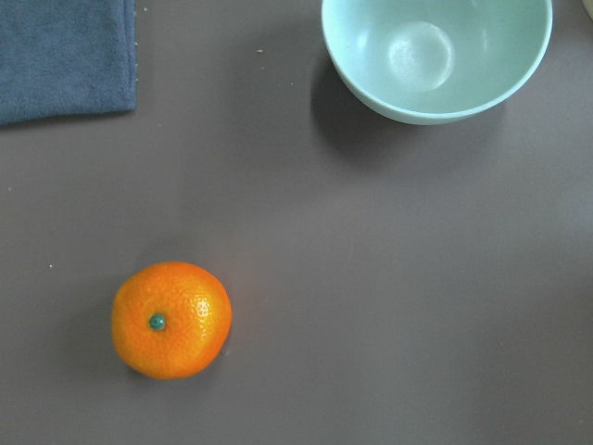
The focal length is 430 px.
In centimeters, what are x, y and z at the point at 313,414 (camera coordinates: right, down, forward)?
(1.1, 13.0, 28.7)

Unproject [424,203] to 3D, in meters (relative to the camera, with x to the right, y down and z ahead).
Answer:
(0.089, -0.012, 0.298)

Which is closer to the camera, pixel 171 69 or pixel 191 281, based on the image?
pixel 191 281

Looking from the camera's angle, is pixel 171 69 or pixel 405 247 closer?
pixel 405 247

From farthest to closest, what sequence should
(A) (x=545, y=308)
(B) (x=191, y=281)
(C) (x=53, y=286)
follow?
(C) (x=53, y=286) → (A) (x=545, y=308) → (B) (x=191, y=281)

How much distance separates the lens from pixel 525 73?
9.66 inches

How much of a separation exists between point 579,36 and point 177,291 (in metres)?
0.327

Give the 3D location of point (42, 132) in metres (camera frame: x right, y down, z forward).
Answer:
(-0.196, -0.068, 0.327)

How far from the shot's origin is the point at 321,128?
31.1 centimetres

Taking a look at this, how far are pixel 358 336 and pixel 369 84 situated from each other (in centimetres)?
17.4

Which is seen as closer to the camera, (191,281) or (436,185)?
(191,281)

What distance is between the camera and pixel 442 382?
283 millimetres

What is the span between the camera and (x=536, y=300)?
0.285m

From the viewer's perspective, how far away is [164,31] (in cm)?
33.0

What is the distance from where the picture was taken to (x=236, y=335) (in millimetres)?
297

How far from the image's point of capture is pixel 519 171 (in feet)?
0.972

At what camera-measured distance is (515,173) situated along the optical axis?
29.6 centimetres

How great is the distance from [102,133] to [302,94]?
0.154 metres

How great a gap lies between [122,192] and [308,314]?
0.162 meters

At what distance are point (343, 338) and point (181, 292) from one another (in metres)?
0.114

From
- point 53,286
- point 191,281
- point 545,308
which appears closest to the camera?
point 191,281

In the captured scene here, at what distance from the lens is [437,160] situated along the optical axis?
301 millimetres

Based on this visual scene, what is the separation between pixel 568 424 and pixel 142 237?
12.33 inches
